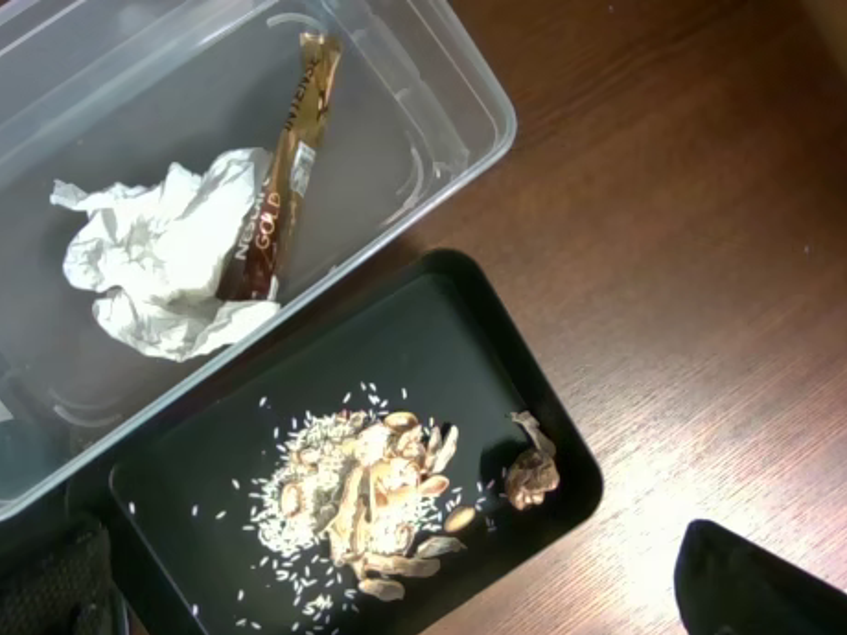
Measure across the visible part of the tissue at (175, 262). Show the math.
Physical size ≈ 9.4 cm
Edge pixels: (161, 182), (193, 358)
Size in the image = √((193 - 161)² + (358 - 182)²) = 179 px
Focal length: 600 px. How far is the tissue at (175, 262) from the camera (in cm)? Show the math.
Depth = focal length · physical size / size in the image = 600 · 9.4 / 179 = 31.5 cm
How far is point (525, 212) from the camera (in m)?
0.403
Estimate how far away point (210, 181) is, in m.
0.327
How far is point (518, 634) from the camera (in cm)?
39.5
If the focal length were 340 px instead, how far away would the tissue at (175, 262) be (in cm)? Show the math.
Depth = focal length · physical size / size in the image = 340 · 9.4 / 179 = 17.9 cm
